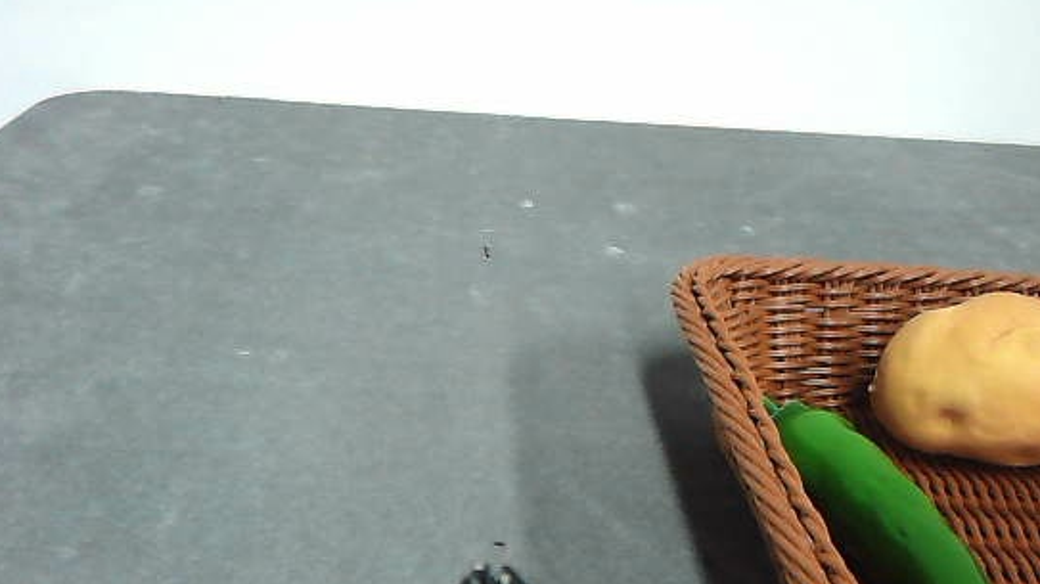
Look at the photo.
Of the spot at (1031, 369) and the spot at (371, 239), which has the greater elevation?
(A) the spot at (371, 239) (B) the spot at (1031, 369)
(B) the spot at (1031, 369)
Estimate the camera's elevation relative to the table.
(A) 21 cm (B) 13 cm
(A) 21 cm
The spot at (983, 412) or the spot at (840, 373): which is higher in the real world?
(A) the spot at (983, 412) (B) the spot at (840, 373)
(A) the spot at (983, 412)
